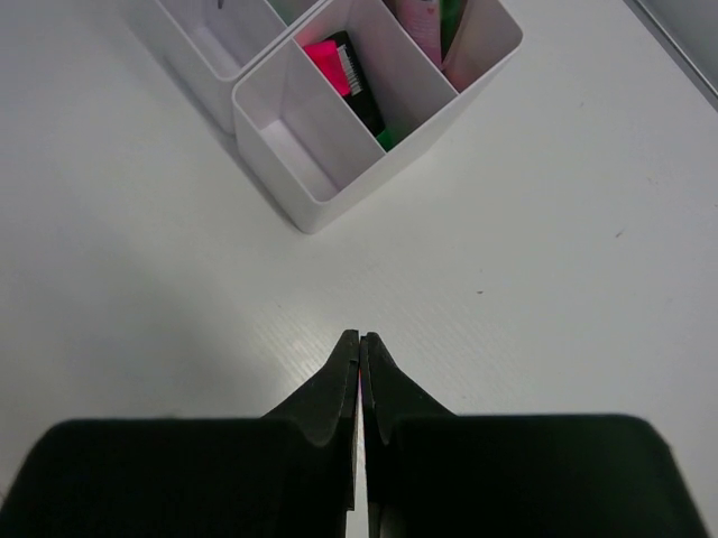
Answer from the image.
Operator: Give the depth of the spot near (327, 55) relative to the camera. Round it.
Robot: 0.27 m
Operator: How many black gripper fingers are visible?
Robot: Two fingers
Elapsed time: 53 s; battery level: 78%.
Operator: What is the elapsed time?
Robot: The elapsed time is 53 s.
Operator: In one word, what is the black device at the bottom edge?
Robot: Gripper
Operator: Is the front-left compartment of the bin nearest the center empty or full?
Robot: That compartment is empty.
